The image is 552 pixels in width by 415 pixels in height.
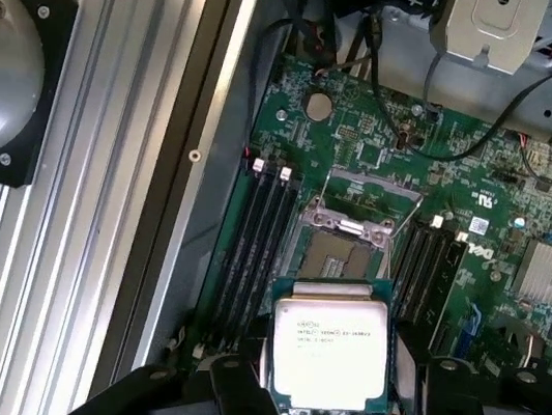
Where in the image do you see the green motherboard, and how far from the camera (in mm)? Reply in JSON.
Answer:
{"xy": [484, 212], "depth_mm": 300}

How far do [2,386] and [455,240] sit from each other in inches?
15.63

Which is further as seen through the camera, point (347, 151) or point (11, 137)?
point (11, 137)

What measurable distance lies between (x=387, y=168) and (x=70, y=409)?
336 millimetres

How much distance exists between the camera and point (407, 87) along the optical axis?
30.8 centimetres

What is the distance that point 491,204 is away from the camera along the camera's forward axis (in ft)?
0.982

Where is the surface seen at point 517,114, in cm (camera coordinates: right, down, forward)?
(18.7, -7.2, 30.5)

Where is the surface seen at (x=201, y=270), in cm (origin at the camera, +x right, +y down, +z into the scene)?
(-5.6, 4.8, 31.3)

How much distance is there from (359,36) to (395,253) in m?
0.170

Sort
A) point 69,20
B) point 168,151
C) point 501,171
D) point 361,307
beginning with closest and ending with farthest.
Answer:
1. point 361,307
2. point 168,151
3. point 501,171
4. point 69,20

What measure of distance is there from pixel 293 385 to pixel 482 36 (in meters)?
0.198

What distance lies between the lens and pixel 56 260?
35.2 centimetres

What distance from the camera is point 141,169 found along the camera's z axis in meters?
0.340

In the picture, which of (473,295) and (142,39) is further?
(142,39)

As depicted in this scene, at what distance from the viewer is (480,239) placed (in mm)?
303

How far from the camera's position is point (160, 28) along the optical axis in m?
0.328

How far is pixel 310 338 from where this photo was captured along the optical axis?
0.138 meters

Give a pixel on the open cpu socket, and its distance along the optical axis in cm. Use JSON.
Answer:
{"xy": [344, 248], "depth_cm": 30.6}

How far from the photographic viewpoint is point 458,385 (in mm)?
89
